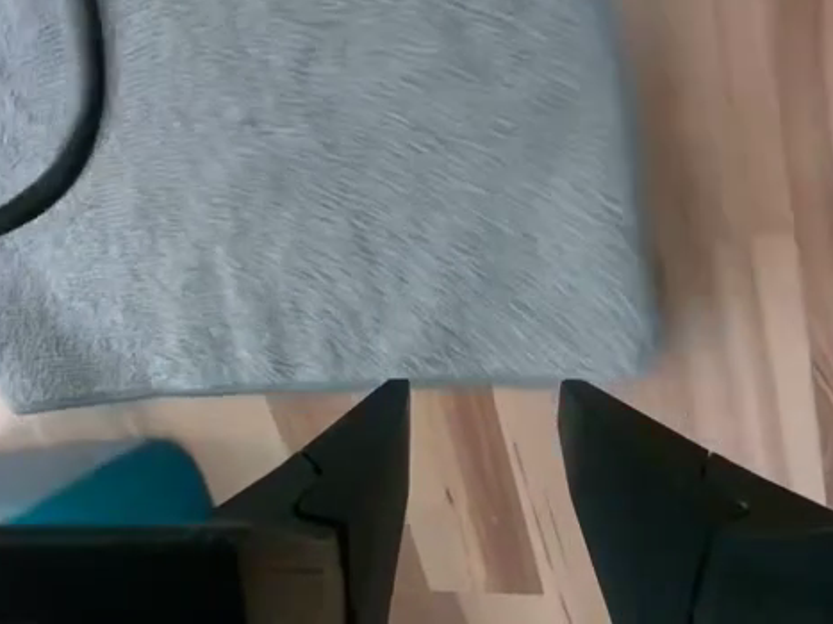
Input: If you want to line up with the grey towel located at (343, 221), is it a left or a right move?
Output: left
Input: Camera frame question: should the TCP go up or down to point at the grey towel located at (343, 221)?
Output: up
